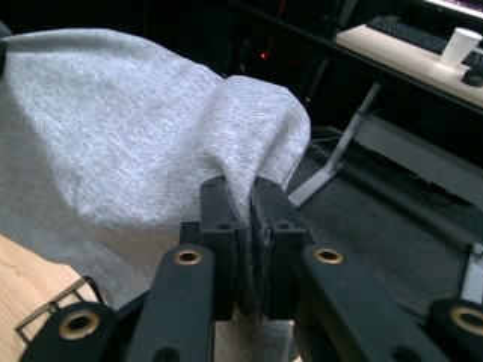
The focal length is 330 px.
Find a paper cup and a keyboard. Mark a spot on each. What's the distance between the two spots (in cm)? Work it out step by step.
Paper cup: at (459, 46), depth ≈ 94.2 cm
Keyboard: at (411, 35), depth ≈ 110.5 cm
Offset across the image ≈ 11.0 cm
Depth offset = 110.5 - 94.2 = 16.3 cm
Total distance = sqrt(offset across the image^2 + depth offset^2) = sqrt(11.0^2 + 16.3^2) = 19.7 cm
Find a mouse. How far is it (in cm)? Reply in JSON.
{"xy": [474, 74], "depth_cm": 90.0}
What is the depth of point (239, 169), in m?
0.113
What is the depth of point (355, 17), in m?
1.549
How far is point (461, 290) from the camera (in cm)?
132.2
